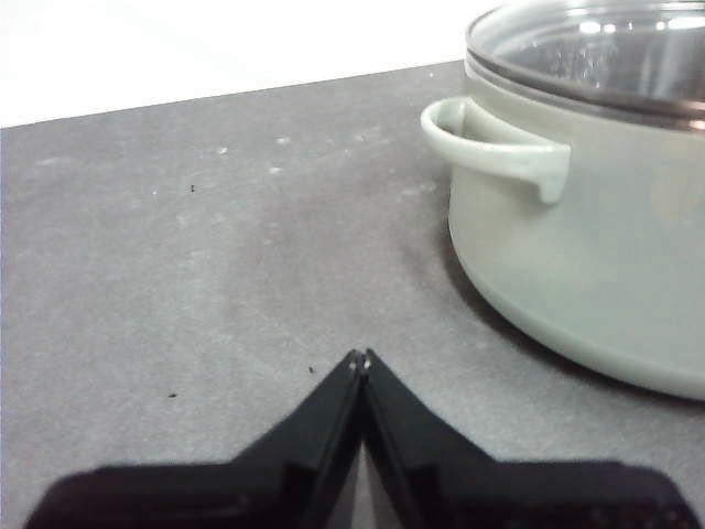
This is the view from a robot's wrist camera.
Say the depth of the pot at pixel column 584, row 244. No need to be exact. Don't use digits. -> Twenty centimetres
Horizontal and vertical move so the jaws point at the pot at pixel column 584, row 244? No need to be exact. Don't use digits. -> Right by nine centimetres, then up by one centimetre
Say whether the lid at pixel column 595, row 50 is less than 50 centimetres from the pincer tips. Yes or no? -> Yes
